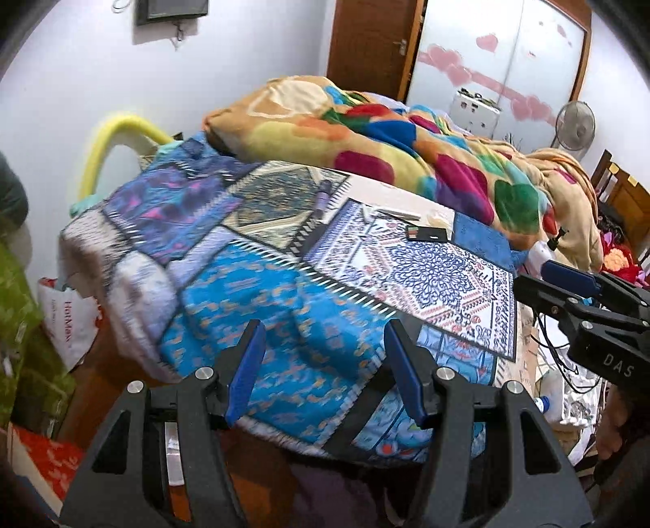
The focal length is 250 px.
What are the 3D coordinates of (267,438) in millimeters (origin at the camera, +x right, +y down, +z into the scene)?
(-79, 241, 271)

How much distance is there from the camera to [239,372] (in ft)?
0.256

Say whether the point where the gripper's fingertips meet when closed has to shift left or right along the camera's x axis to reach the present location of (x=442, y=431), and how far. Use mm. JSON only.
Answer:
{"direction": "right", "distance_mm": 32}

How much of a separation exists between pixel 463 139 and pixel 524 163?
21.1cm

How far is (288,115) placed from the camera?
576 millimetres

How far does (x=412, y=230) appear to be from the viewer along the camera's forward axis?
0.374 m

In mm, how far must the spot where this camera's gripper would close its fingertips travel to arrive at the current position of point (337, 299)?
162

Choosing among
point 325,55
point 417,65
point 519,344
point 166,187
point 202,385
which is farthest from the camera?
point 325,55

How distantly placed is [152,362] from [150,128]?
3.503ft

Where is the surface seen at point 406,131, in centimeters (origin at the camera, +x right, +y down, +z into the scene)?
(20.0, -32.7, 54.0)

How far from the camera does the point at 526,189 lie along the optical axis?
1.451 feet

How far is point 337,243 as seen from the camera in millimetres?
351

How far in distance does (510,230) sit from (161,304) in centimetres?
67.3

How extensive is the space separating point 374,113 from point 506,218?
464 millimetres

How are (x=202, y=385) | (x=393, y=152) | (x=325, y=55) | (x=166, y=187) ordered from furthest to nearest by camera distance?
(x=325, y=55)
(x=393, y=152)
(x=166, y=187)
(x=202, y=385)

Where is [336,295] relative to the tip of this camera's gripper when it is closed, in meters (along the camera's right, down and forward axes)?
(0.013, 0.005, 0.165)

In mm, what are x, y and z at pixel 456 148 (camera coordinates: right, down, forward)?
(317, -276, 501)

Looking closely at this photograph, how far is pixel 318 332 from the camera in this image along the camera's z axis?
267 mm

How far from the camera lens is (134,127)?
733mm

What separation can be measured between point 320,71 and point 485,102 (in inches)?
74.12

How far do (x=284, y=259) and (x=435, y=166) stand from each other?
413mm

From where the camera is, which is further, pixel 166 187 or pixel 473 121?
pixel 473 121

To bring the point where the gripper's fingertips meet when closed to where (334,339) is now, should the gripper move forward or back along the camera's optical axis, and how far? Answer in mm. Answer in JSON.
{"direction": "forward", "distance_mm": 133}

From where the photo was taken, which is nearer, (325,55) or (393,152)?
(393,152)

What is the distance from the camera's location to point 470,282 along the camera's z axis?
1.074 feet

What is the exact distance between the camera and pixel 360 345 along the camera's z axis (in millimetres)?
260

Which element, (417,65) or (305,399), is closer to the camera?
(305,399)
